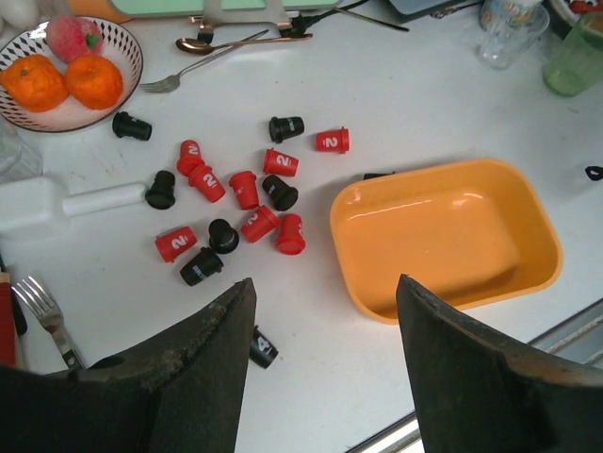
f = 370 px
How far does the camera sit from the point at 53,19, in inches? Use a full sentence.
The distance between the lens and the point at 53,19 is 19.5 in.
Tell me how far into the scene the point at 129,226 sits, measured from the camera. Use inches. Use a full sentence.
By my estimate, the point at 129,226 is 18.3 in from the camera.
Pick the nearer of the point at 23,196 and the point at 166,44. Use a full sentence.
Of the point at 23,196 and the point at 166,44, nearest the camera position is the point at 23,196.
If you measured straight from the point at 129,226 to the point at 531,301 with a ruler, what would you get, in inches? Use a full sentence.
The direct distance between the point at 129,226 and the point at 531,301 works out to 19.9 in.
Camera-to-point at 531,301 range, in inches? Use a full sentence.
The estimated depth of the point at 531,301 from the camera is 17.5 in.
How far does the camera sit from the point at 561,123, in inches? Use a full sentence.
The camera sees the point at 561,123 at a depth of 21.4 in.
